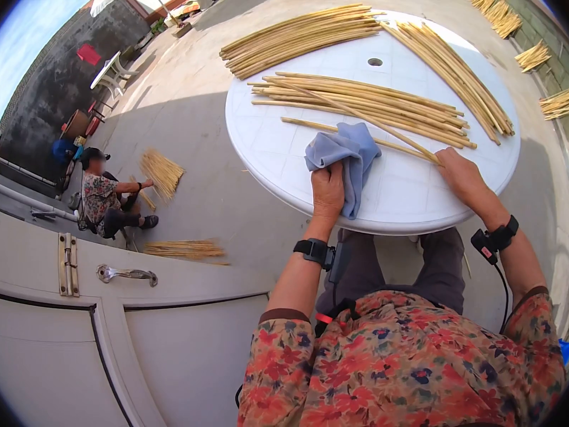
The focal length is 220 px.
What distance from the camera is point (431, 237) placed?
583 mm

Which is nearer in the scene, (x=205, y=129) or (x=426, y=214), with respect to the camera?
(x=426, y=214)

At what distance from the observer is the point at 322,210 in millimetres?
364

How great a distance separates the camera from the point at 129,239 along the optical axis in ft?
5.427

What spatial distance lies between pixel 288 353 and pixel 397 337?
0.441 feet

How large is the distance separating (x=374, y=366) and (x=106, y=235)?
79.33 inches

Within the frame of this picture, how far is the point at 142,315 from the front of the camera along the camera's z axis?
321mm

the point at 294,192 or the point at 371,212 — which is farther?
the point at 294,192

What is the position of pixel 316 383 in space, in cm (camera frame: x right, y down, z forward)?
(3.5, 18.0, 17.8)

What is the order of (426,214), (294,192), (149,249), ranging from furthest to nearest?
(149,249), (294,192), (426,214)

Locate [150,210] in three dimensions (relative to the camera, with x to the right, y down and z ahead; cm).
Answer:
(-113.5, -2.4, 161.0)

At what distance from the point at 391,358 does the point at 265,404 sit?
14.0 cm

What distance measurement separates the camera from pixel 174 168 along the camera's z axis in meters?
1.575

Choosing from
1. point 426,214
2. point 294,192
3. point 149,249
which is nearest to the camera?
point 426,214

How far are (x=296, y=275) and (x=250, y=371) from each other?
158 millimetres

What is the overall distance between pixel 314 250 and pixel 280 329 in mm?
134

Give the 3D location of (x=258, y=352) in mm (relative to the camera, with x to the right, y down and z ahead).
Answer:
(-34, 182, 245)

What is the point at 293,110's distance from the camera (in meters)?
0.491

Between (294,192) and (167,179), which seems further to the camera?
(167,179)

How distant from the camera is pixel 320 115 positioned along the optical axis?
1.535 ft

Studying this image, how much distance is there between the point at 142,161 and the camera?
1.812m

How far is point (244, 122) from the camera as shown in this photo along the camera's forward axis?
0.527 metres

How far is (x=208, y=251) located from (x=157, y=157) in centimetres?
108.6
